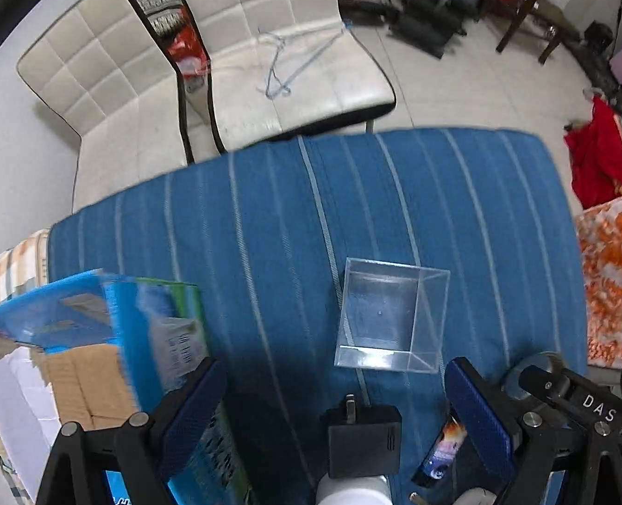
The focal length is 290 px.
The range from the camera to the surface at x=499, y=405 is six centimetres.
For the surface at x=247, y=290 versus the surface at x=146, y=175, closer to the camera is the surface at x=247, y=290.
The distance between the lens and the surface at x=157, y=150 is sixty centimetres.
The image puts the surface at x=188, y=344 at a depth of seventeen centimetres.
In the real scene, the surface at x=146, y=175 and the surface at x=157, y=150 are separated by seven centimetres, point to point.
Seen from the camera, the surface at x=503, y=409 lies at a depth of six centimetres.
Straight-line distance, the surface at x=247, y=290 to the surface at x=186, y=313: five centimetres.
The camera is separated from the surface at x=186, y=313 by eighteen centimetres.
